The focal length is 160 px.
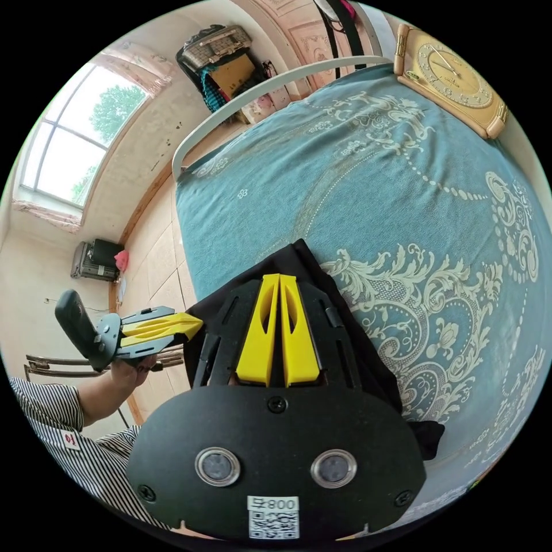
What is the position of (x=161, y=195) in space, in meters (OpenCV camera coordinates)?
(-2.002, -1.434, 2.093)

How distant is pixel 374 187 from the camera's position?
22.9 centimetres

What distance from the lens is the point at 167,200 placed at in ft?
6.285

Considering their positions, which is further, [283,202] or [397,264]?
[283,202]

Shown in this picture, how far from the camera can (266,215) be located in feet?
0.999

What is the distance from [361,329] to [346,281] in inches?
2.96

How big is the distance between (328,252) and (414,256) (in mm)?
141

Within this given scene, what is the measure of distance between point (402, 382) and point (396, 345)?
65mm

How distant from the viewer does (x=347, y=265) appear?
0.236 meters

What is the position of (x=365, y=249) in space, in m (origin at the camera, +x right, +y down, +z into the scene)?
(0.135, -0.048, 0.227)

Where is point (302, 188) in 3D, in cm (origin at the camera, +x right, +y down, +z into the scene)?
(4.6, -17.7, 28.4)

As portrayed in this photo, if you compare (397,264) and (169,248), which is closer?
(397,264)

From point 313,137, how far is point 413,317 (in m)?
0.423

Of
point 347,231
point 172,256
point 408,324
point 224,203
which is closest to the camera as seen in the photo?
point 408,324

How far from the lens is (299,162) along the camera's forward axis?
0.963 ft

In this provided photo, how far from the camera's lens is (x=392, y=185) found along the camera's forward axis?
21.5 centimetres

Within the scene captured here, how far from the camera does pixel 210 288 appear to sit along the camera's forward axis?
336 millimetres

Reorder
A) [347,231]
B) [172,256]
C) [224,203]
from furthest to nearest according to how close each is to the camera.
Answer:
[172,256] → [224,203] → [347,231]

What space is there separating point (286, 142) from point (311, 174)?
14.5 cm

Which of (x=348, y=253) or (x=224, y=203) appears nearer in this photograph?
(x=348, y=253)

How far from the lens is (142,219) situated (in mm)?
2318

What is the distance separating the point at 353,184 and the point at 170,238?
198.8cm

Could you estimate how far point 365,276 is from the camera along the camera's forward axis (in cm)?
22.3
